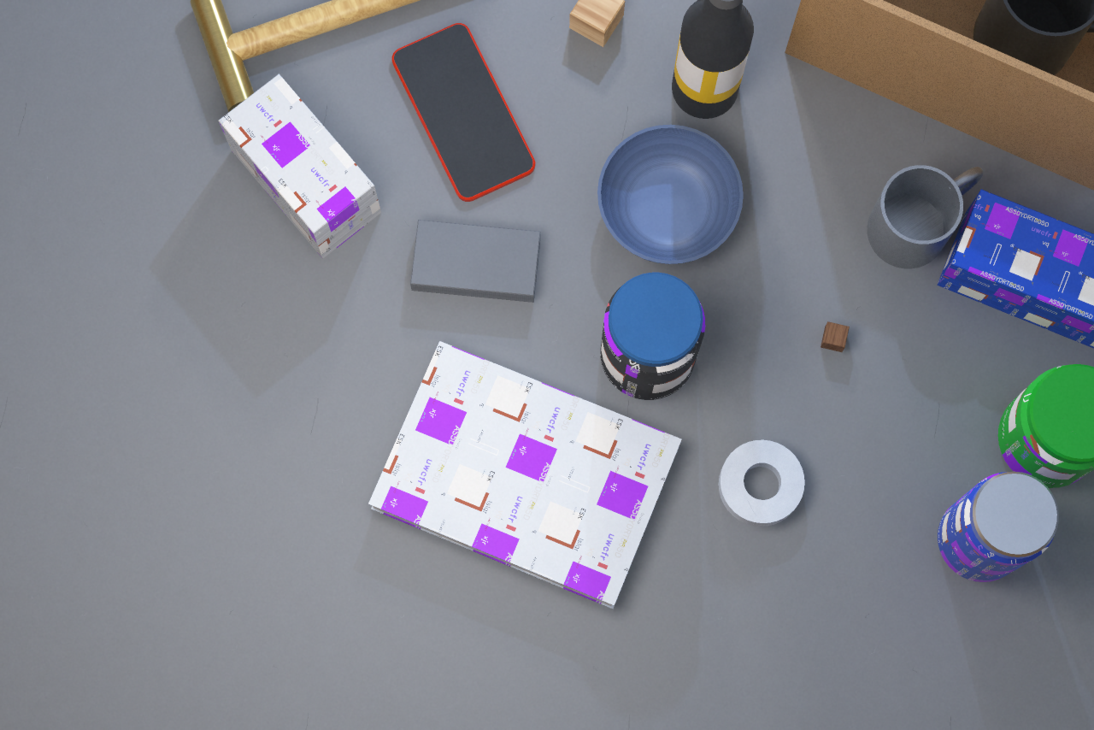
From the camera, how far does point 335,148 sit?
1.785m

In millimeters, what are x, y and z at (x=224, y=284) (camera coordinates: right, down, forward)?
(-282, -71, 1841)

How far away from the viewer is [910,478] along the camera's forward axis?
1804 mm

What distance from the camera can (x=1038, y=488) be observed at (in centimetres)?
165.9

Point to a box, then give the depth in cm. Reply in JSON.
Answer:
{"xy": [475, 261], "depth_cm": 182.2}

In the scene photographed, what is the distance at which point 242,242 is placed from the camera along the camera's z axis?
1.850 meters

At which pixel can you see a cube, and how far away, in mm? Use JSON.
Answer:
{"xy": [834, 337], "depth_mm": 1812}

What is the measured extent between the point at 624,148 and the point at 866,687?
50.7 centimetres

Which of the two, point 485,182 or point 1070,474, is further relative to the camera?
point 485,182

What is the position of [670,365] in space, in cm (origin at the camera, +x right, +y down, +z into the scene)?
(10.0, 0.0, 170.7)

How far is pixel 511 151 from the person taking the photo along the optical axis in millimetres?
1861

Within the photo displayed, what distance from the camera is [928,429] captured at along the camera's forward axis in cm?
181.4

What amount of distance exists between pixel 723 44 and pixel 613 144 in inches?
7.22

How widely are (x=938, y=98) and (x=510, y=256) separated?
0.397 meters

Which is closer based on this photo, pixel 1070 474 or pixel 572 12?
pixel 1070 474

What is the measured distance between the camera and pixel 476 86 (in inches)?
73.78

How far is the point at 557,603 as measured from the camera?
5.837ft

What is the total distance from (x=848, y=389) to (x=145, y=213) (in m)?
0.635

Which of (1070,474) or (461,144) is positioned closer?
(1070,474)
